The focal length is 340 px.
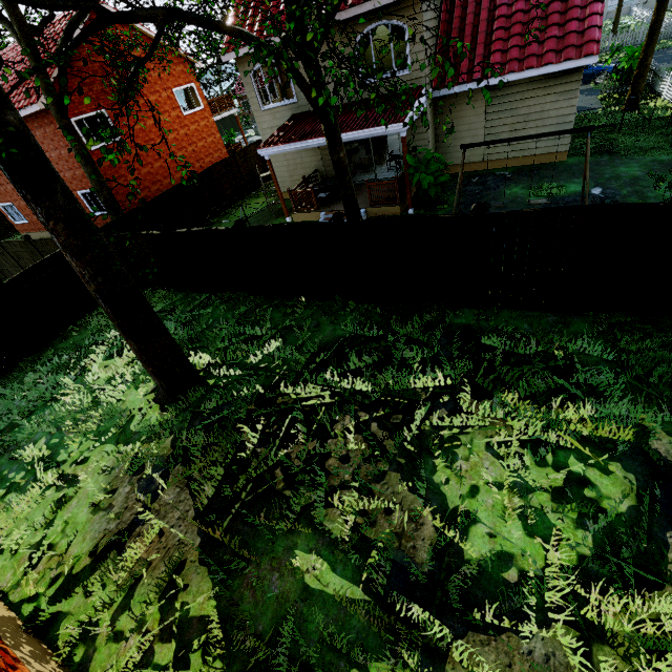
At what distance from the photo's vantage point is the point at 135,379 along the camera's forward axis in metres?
9.26

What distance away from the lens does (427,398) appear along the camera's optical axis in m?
6.54

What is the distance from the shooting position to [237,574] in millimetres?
5000

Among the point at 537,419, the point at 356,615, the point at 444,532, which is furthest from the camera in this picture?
the point at 537,419

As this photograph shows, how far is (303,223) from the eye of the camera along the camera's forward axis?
8.37m

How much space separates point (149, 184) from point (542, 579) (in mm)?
24034

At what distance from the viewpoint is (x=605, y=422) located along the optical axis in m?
5.43

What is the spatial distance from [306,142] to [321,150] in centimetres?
356

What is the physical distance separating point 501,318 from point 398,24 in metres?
11.3

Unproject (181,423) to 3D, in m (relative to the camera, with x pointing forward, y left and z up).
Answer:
(7.59, 3.50, -1.98)

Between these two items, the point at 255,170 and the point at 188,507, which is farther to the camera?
the point at 255,170

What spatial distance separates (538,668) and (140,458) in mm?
7167

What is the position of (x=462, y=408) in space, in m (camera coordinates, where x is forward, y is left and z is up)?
(6.18, -2.33, -1.34)

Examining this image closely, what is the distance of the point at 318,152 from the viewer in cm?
1580

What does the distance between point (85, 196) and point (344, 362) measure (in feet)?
72.2

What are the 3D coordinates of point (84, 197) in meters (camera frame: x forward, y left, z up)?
(19.08, 14.28, 7.84)

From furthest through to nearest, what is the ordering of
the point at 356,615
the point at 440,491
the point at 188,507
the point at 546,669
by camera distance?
the point at 188,507 > the point at 440,491 > the point at 356,615 > the point at 546,669

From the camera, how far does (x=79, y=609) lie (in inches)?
203

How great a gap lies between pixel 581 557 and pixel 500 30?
1592 centimetres

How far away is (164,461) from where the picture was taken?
6906 mm

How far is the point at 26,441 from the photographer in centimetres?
839

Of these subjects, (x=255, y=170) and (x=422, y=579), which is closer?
(x=422, y=579)

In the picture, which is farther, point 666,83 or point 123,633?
point 666,83
